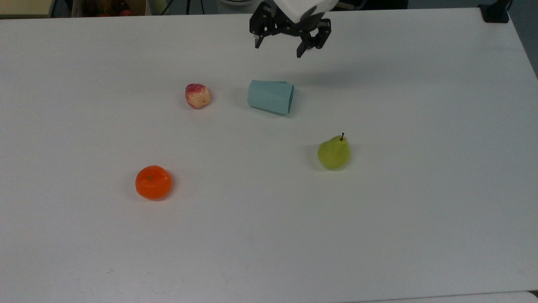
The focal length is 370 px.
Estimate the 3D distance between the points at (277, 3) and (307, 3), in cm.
4.7
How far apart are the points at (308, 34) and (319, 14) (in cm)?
10.0
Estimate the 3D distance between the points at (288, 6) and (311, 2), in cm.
3.7
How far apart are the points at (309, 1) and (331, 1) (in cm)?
4.4
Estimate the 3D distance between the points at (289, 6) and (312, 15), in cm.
7.6
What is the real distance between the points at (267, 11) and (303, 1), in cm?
11.5
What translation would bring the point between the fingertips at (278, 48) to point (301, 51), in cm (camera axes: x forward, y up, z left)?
-0.6, -0.7, -4.8
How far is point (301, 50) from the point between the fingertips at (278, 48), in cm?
5.1
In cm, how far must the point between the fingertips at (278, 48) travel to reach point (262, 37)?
5.8
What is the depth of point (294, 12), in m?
0.574
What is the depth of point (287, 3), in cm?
57.3
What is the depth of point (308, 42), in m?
0.743
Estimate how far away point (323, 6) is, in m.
0.598
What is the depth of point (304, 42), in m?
0.735
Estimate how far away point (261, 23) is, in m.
0.693
